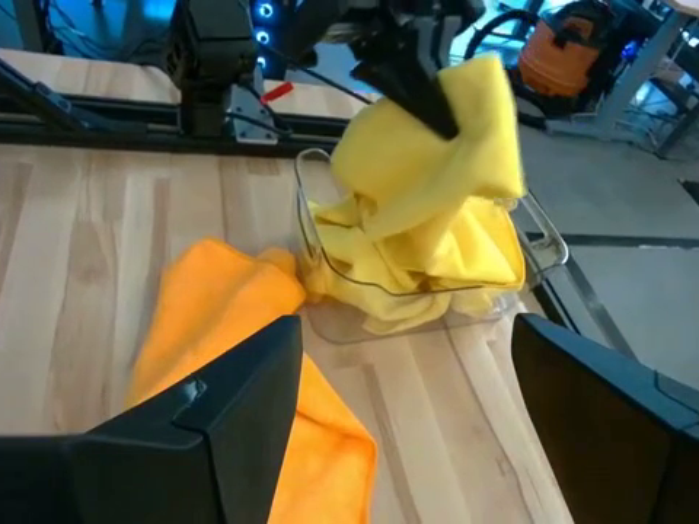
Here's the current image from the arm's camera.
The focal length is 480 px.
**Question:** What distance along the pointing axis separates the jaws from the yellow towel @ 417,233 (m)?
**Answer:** 0.277 metres

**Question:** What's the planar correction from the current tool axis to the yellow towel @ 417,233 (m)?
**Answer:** right by 0.024 metres; down by 0.062 metres

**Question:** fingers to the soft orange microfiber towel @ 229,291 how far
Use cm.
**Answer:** 33.1 centimetres

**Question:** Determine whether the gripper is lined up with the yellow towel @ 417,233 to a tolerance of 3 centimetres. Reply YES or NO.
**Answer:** NO

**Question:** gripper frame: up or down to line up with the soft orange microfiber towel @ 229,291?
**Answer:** down

